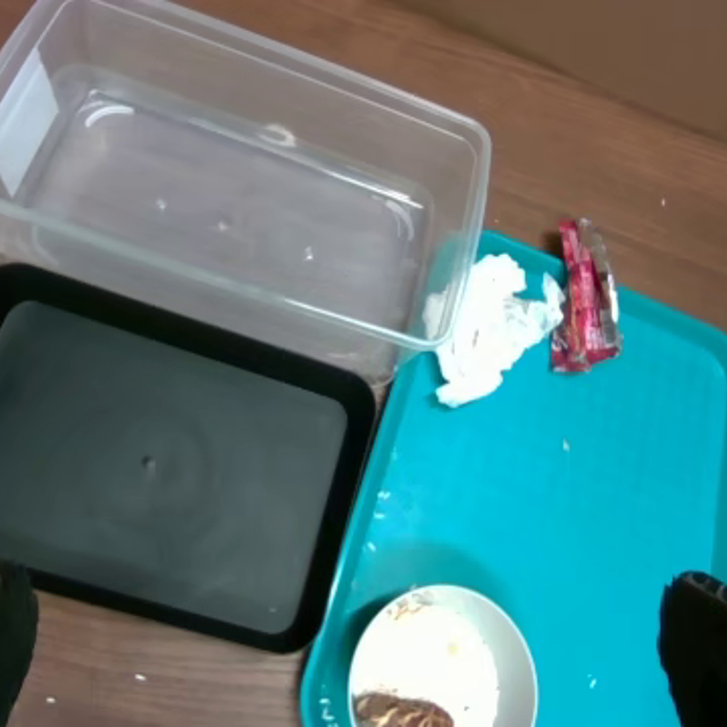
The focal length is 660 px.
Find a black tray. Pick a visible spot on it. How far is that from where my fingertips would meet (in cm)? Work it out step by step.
Where the fingertips would meet: at (345, 597), depth ≈ 9.5 cm
Black tray: at (128, 453), depth ≈ 43.3 cm
Ahead = object depth − fingertip depth = 43.3 − 9.5 = 33.8 cm
Right of the fingertips ≈ -14.7 cm
Down from the fingertips ≈ 2.4 cm
Distance = √(ahead² + right² + down²) = √(33.8² + (-14.7)² + 2.4²) = 36.9 cm
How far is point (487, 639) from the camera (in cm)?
43.0
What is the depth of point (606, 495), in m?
0.51
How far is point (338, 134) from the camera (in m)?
0.50
